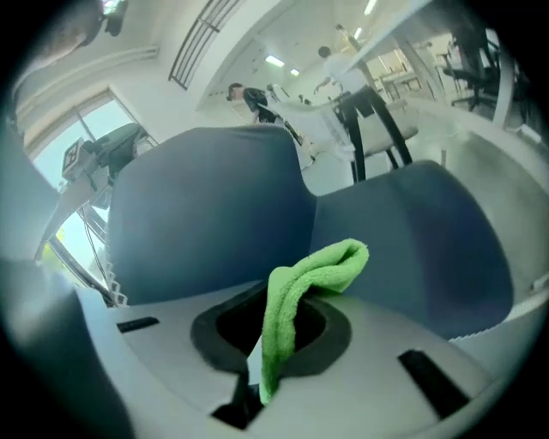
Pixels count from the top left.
Prompt: Quick one: depth of the spot at (227,138), in millimeters?
Response: Around 276 mm.

Prompt: Camera distance of the backrest @ (206,214), in millimeters?
Response: 230 mm.

Prompt: please estimate depth for the spot at (351,125)
I need it in millimeters.
Response: Looks like 328 mm.

Prompt: Give me the direct distance from the backrest @ (206,214) to the spot at (216,167). I need it in millimeters.
Response: Best guess: 103 mm.

Prompt: What's the distance to the spot at (167,207) from the camera position, in millimeters?
Response: The depth is 199 mm.

Prompt: How much further away from here is the spot at (300,228) than the spot at (214,201), in millimeters?
Response: 75 mm more distance.

